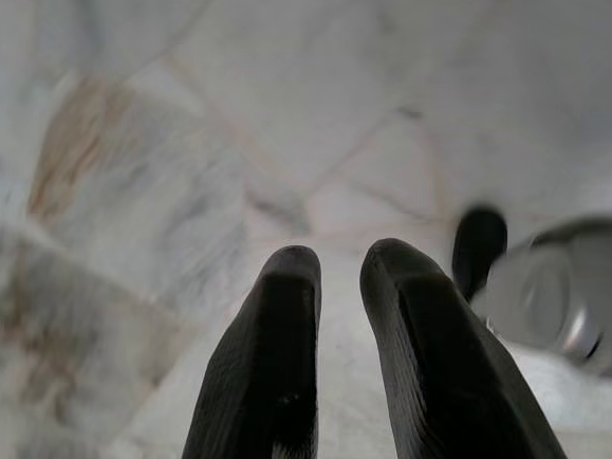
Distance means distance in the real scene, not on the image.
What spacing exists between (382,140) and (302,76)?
0.512ft

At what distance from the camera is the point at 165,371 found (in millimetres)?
813

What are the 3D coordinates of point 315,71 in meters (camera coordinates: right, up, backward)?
(0.014, 0.241, -0.649)

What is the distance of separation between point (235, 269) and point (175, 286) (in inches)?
4.95

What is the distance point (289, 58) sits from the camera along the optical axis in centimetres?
65.7

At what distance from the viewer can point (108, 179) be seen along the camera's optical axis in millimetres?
783

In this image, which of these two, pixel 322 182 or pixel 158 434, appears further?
pixel 158 434

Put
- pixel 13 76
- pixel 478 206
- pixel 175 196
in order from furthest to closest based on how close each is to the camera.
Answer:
pixel 13 76, pixel 175 196, pixel 478 206

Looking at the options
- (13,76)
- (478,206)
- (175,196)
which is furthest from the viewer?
(13,76)

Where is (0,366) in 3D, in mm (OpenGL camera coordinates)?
(-638, -286, -893)

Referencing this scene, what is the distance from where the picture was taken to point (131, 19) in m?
0.78

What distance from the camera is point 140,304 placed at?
801 millimetres

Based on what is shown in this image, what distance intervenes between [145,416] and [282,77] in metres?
0.69

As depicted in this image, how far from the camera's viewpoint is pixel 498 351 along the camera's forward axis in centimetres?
8.0

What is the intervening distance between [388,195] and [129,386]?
0.62 metres

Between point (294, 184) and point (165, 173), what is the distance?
23.1 centimetres

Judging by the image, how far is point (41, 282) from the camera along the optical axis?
85.3cm

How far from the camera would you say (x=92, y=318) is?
837 mm

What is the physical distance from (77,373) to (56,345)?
0.07m

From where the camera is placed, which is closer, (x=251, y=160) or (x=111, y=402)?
(x=251, y=160)

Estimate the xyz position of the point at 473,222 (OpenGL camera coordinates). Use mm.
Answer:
(244, 10, -621)

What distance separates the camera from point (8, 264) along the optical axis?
86.3 centimetres

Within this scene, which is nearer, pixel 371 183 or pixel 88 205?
pixel 371 183
